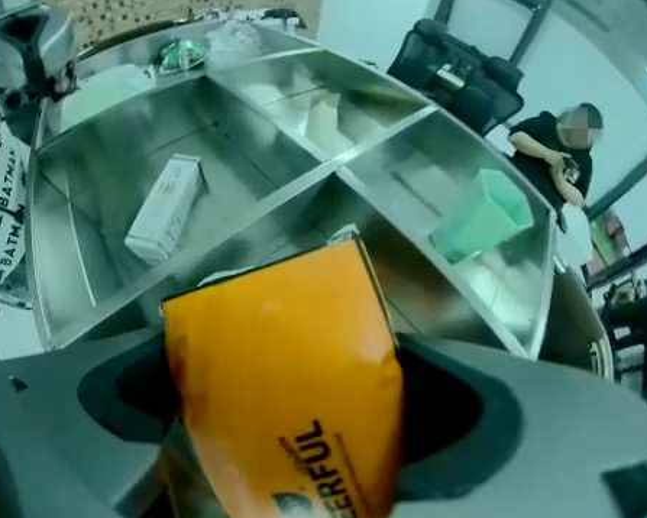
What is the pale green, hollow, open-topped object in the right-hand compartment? It looks like a green plastic cup or small bin.
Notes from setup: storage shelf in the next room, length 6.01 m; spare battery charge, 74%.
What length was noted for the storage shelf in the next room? 6.01 m
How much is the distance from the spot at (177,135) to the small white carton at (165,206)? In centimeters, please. 13.8
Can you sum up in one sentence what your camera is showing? My gripper has an orange package with dark lettering between its jaws, above a metal bin split into compartments that hold a few items, while a person in dark clothing stands off to the right.
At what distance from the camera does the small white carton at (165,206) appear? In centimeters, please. 15.4
